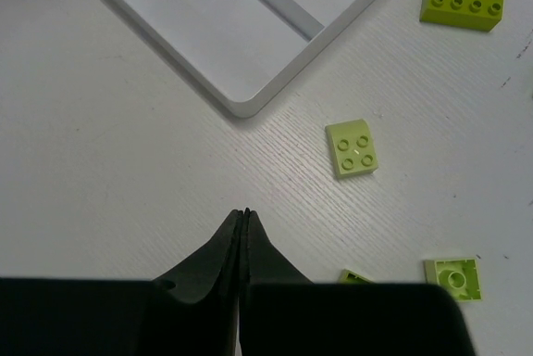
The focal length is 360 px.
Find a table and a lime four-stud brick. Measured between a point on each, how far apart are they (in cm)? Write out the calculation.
Table: pixel (103, 164), depth ≈ 32.3 cm
Lime four-stud brick: pixel (352, 149), depth ≈ 29.4 cm
Difference in the image plane ≈ 21.5 cm
Depth difference = 32.3 - 29.4 = 2.9 cm
Straight-line distance = sqrt(difference in the image plane^2 + depth difference^2) = sqrt(21.5^2 + 2.9^2) = 21.7 cm
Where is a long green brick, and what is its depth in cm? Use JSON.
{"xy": [463, 2], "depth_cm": 30.9}
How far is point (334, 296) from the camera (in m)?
0.03
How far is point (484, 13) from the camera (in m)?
0.31
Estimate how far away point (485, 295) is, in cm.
28.6
